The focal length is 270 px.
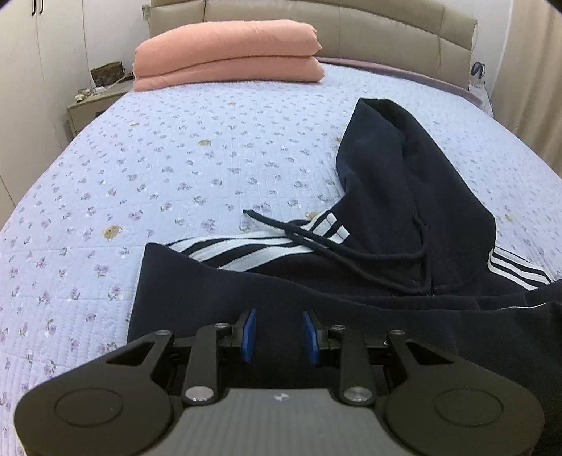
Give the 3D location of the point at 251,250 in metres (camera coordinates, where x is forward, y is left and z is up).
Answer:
(0.222, 0.025, -0.018)

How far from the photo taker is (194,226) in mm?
270

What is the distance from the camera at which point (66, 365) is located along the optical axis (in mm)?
145

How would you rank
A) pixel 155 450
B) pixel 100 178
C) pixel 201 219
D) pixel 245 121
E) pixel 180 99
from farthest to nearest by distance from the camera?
pixel 180 99 → pixel 245 121 → pixel 100 178 → pixel 201 219 → pixel 155 450

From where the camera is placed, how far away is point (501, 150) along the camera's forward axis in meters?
0.63

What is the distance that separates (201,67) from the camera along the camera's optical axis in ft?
2.31

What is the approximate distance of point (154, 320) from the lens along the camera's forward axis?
156 mm

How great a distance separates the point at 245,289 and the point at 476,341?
0.595 feet

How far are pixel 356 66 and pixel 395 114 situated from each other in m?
1.02

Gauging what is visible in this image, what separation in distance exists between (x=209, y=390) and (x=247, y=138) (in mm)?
417

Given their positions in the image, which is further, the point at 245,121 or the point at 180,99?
the point at 180,99

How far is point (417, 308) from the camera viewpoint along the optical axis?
0.19m

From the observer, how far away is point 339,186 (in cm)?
34.4

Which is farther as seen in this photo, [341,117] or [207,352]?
[341,117]

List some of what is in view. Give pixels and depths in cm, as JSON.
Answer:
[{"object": "lilac flowered quilt", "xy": [171, 166], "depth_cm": 35.5}, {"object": "nightstand", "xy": [94, 105], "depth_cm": 106.2}, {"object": "beige headboard", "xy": [333, 22], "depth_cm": 106.9}, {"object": "dark navy hoodie", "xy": [371, 281], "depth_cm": 21.1}]

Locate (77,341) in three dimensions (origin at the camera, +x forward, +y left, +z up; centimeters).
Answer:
(16.3, 17.1, -9.1)

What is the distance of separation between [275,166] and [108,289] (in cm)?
25.9

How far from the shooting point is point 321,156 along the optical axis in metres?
0.40
